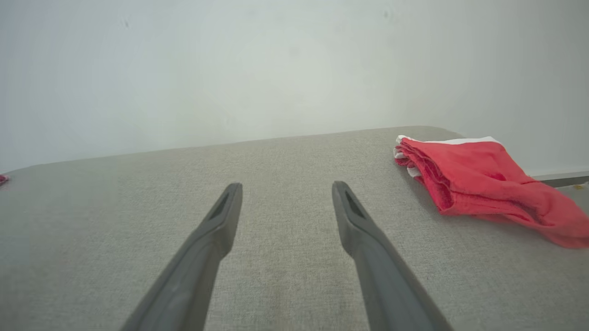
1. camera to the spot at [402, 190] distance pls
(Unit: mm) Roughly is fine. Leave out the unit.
281
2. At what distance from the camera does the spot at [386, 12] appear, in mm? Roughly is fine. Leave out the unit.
483
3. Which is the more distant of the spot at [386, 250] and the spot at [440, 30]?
spot at [440, 30]
